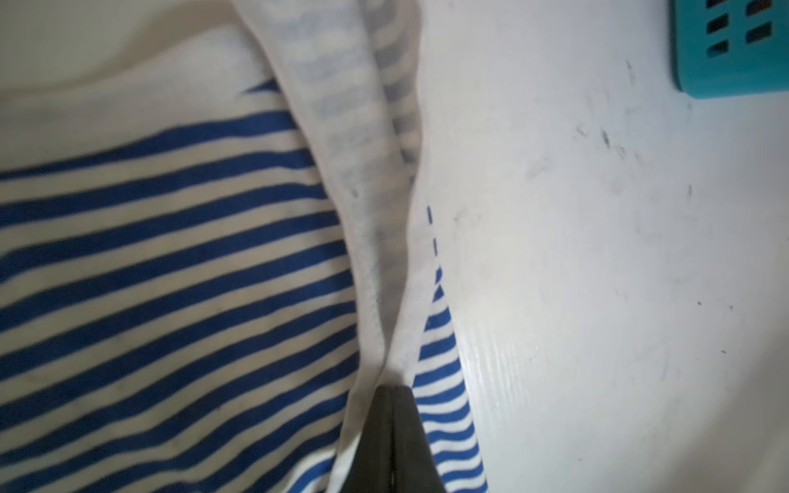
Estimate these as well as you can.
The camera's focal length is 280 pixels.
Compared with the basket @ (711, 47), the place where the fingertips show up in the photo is lower.
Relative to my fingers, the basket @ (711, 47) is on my right.
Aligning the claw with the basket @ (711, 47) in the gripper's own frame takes 165 millimetres right and 110 millimetres up.
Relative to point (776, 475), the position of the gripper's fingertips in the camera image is higher.
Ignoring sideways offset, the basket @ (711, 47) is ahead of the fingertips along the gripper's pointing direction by 105 millimetres.
